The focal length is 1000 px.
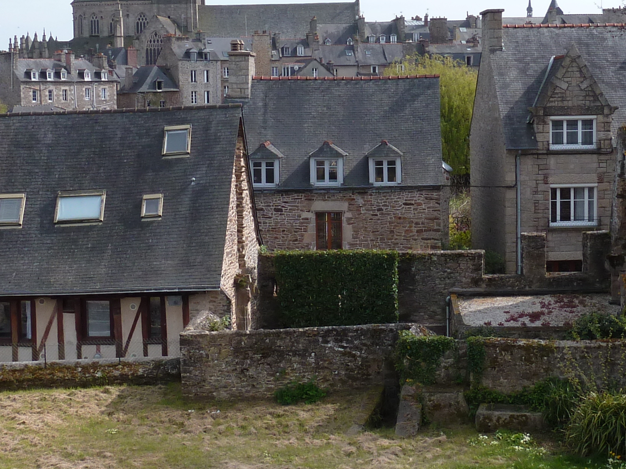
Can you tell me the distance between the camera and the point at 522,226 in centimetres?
2843

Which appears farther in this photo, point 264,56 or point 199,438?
point 264,56

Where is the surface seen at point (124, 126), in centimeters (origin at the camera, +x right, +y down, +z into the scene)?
(-432, -251, 2302)

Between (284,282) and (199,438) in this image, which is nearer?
(199,438)

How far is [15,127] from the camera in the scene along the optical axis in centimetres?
2277

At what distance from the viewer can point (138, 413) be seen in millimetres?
16510

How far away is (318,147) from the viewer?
2895 centimetres

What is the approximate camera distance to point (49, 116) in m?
23.1

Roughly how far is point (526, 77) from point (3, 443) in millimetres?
19799

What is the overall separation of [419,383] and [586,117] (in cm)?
1470

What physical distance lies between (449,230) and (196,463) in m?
18.9

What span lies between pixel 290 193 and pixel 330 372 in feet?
39.6

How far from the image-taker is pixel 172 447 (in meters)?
14.6

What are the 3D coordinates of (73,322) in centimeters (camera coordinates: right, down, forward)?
(-479, 174, 2031)

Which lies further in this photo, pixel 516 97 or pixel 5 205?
pixel 516 97

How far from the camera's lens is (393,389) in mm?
17244

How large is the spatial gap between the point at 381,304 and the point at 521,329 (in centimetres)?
581

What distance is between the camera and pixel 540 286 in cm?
2360

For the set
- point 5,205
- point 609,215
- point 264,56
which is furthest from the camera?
point 264,56

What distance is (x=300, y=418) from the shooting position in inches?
629

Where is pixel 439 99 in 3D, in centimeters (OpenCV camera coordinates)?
(401, -429, 3138)

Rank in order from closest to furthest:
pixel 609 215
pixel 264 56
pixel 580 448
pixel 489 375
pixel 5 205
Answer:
pixel 580 448
pixel 489 375
pixel 5 205
pixel 609 215
pixel 264 56

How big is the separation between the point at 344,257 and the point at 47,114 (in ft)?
25.6
